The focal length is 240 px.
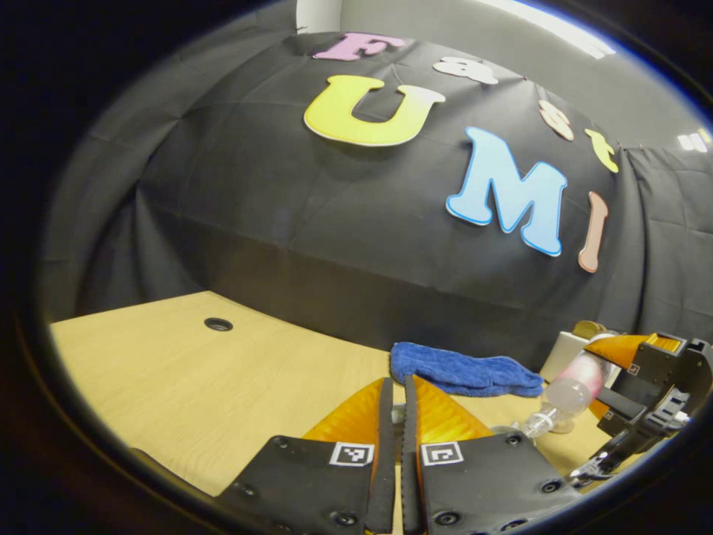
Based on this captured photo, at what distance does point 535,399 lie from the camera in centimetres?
32.1

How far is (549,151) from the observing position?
48.1cm

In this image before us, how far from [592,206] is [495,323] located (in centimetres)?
59.0

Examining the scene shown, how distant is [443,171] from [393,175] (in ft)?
0.416

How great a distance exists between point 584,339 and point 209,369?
2.507 feet

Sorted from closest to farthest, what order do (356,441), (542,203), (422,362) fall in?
(356,441)
(422,362)
(542,203)

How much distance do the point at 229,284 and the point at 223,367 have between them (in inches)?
12.82

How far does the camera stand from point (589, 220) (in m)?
0.467

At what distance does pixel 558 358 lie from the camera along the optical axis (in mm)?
417

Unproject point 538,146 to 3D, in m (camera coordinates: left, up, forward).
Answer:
(-0.538, 0.447, 0.485)

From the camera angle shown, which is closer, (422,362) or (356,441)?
(356,441)

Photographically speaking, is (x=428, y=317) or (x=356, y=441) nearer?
(x=356, y=441)

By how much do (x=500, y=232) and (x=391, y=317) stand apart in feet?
1.157

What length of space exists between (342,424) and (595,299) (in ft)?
2.799

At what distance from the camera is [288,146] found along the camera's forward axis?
0.489 metres

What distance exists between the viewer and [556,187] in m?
0.479

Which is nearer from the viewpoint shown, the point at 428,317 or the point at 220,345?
the point at 220,345

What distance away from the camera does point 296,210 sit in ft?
1.684

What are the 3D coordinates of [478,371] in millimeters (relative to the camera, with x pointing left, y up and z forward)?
(-246, -247, 401)

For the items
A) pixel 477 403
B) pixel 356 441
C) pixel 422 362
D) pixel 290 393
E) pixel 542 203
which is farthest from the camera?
pixel 542 203

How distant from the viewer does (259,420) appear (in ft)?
0.613

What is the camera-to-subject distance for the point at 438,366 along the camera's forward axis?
0.408 meters

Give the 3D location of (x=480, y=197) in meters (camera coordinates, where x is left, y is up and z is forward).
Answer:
(-0.293, 0.199, 0.497)
